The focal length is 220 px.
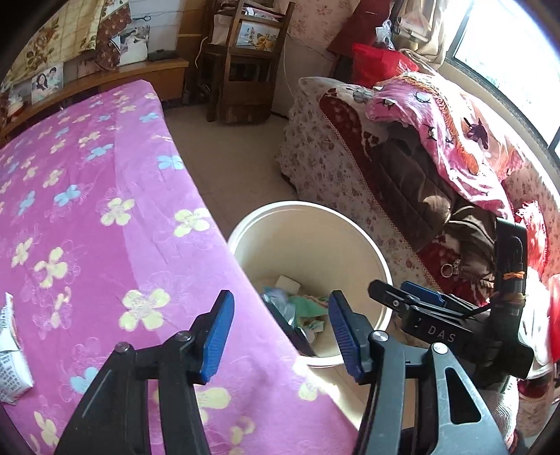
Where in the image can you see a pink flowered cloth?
[88,210]

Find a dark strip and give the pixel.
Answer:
(292, 329)

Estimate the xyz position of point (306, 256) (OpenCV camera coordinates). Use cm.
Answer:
(5.9, 3.5, 46.0)

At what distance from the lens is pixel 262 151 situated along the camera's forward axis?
108.2 centimetres

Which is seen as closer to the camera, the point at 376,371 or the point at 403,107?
the point at 376,371

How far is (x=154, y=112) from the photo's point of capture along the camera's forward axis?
0.985 ft

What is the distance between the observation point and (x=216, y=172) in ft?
2.955

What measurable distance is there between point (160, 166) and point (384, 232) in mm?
564

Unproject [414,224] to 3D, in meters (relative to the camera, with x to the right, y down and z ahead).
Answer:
(0.330, -0.039, 0.448)

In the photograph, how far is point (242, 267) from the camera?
15.70 inches

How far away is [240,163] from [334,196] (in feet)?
1.658

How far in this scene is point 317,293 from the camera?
505mm

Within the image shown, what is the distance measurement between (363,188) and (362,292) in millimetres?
337

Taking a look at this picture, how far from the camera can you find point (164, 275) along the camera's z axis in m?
0.151

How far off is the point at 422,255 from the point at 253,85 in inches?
48.97

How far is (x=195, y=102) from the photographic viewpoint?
129.0 cm

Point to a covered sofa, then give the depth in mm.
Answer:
(335, 154), 634 mm

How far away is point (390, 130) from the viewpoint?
1.410 feet

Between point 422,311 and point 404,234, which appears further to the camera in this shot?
point 404,234

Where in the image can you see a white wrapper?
(11, 357)

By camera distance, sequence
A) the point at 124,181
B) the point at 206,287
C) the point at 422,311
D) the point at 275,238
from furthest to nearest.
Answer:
the point at 275,238 > the point at 124,181 > the point at 206,287 > the point at 422,311

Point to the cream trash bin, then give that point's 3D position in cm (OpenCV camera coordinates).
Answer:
(351, 226), at (12.9, -2.5, 37.0)
